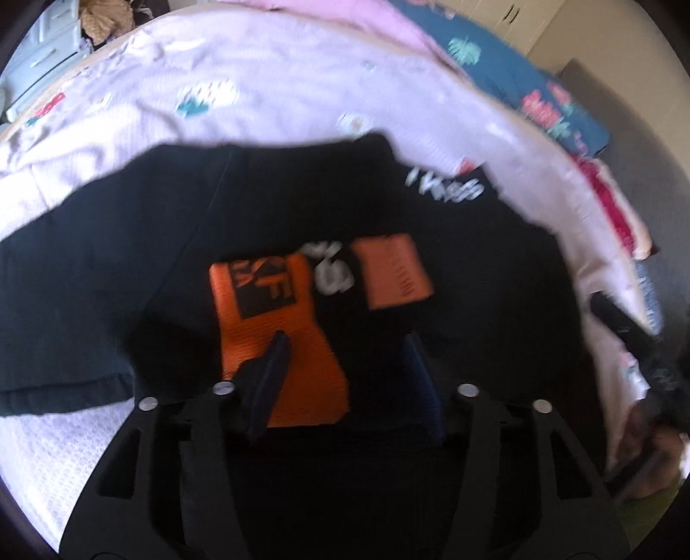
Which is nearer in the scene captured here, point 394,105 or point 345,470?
point 345,470

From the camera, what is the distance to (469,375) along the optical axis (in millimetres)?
141

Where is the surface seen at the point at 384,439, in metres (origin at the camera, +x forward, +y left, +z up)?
(0.114, -0.020, -0.083)

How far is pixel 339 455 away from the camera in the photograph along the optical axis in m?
0.105

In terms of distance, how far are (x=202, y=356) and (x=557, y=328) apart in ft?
0.918

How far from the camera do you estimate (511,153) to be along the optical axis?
1.197ft

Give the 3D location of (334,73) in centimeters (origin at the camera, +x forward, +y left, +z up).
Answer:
(28.2, 1.4, 27.0)

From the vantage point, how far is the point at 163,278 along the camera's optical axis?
0.363 feet

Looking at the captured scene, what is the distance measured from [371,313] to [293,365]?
0.169ft

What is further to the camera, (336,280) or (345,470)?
(336,280)

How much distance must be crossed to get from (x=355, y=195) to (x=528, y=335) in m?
0.174

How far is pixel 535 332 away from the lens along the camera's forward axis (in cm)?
17.6

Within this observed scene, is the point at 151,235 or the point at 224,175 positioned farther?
the point at 224,175

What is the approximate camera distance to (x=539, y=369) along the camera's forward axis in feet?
0.525

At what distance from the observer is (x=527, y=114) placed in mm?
695

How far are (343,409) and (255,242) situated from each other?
0.097m

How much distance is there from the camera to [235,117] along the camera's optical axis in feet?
0.616

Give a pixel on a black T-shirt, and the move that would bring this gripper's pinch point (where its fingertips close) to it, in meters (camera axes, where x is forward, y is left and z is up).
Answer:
(129, 258), offset (-0.024, 0.114, 0.043)
